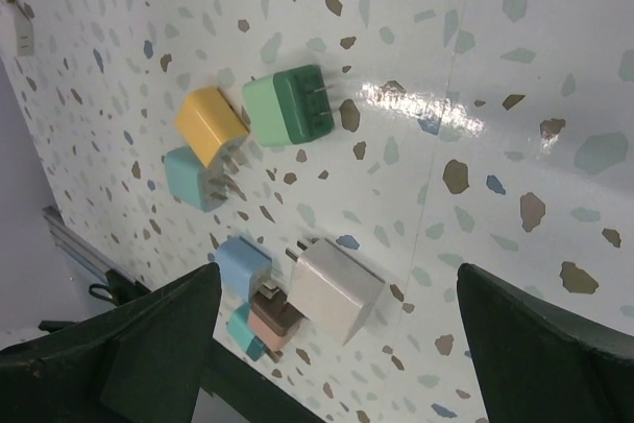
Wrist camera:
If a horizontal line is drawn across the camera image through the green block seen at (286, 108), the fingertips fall below it.
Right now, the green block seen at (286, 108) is 12 cm from the gripper tips.
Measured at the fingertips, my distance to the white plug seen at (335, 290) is 12 cm.
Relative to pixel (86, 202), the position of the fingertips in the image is lower.
